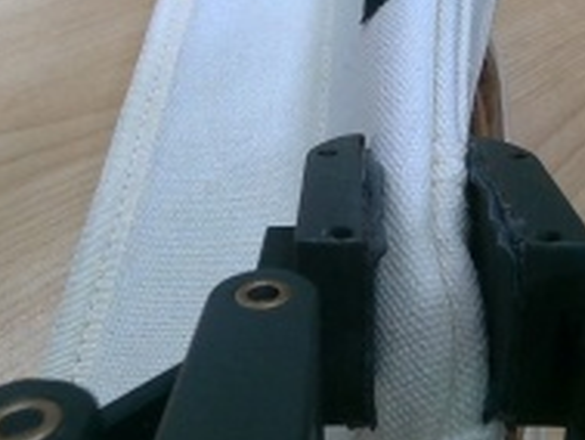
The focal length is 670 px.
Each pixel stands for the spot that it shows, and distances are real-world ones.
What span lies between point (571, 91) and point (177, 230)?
6.22 inches

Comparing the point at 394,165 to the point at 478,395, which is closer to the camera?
the point at 478,395

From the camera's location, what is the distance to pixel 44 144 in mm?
201

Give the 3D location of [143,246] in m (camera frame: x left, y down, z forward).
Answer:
(0.039, 0.007, 0.185)

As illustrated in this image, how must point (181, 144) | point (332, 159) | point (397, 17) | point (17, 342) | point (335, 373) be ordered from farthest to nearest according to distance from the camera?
point (181, 144) > point (17, 342) > point (397, 17) > point (332, 159) > point (335, 373)

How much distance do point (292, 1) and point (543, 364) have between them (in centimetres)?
17.3

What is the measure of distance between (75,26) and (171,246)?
0.290ft

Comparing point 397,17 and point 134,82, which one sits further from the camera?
point 134,82

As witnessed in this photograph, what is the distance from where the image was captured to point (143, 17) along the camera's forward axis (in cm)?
23.2

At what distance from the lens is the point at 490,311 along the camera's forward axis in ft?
0.30

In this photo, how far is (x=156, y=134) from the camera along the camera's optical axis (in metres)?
0.20

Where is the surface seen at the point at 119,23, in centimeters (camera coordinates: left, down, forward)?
(5.6, -6.5, 22.9)

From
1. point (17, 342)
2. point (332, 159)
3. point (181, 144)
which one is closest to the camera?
point (332, 159)

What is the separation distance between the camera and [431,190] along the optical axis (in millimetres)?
108

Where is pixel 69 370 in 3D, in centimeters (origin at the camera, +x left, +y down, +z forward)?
(5.2, 3.5, 16.7)

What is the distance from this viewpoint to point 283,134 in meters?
0.20

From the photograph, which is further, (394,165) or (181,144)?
(181,144)

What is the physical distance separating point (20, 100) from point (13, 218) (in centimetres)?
4.0

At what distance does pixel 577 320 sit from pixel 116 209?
0.451ft

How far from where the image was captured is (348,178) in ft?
0.33

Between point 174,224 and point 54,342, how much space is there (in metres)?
0.04

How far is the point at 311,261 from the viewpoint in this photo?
0.08m

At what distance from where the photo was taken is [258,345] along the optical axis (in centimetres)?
7.0
